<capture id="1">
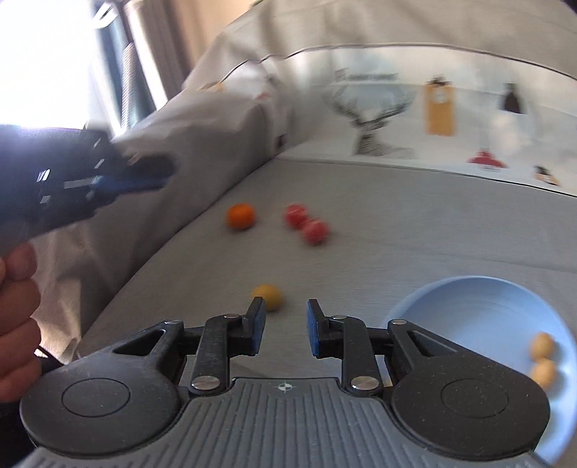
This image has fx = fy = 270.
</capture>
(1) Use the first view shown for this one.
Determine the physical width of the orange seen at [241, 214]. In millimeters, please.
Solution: 41 millimeters
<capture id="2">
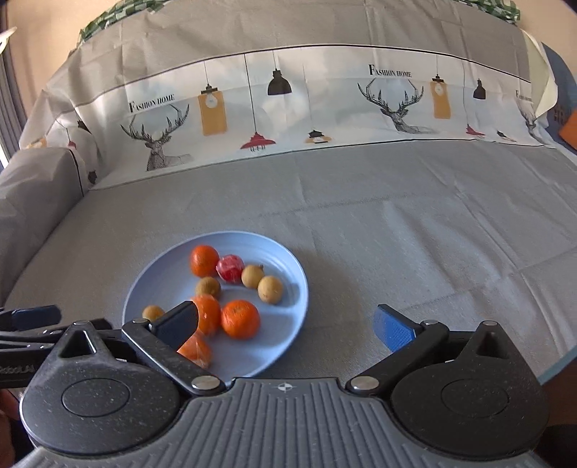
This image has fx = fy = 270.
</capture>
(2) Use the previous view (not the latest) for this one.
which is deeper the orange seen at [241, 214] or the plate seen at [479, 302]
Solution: the orange
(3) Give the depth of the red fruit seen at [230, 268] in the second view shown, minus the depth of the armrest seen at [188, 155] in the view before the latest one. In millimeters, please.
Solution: -68 millimeters
